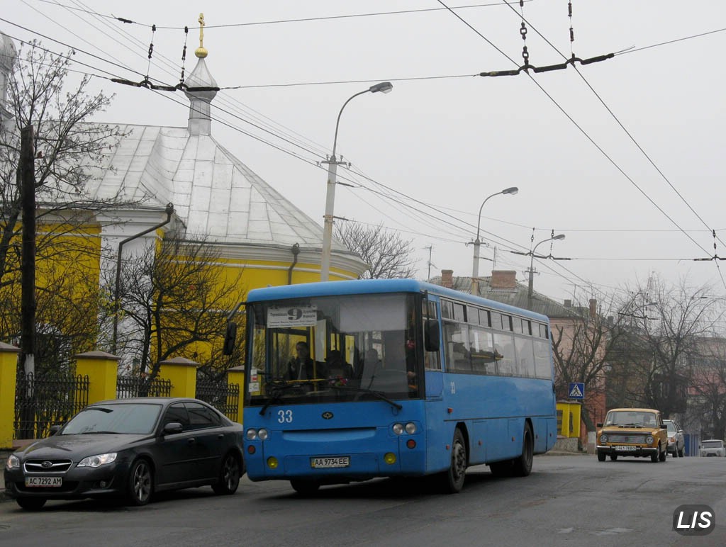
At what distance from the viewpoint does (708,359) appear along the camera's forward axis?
237 feet

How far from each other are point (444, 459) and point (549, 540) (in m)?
4.14

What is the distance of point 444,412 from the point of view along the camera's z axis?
1341cm

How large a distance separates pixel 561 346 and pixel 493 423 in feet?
213

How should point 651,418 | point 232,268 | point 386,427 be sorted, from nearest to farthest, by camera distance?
point 386,427
point 651,418
point 232,268

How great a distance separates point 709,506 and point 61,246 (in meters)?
20.6

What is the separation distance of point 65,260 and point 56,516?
19.1 metres

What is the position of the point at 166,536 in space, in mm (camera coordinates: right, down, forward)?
(-1848, 2474, 9516)

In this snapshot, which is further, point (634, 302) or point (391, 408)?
point (634, 302)

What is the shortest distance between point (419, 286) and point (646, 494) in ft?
14.8

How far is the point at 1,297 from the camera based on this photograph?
85.5ft

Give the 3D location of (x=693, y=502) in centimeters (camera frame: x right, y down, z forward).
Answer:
(437, 302, 1339)

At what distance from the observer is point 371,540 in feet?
30.0

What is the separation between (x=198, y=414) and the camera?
14625mm

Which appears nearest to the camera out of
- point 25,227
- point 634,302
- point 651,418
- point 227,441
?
point 227,441

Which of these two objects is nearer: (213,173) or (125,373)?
(125,373)

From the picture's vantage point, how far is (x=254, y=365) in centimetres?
1334

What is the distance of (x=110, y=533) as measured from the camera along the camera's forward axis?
985cm

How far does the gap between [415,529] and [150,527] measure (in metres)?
2.70

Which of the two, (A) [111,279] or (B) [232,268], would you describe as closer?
(A) [111,279]

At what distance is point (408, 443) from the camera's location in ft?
41.0

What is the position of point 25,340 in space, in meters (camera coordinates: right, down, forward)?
(-5.95, 1.18, 17.89)

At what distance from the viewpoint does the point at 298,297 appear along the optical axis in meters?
13.4
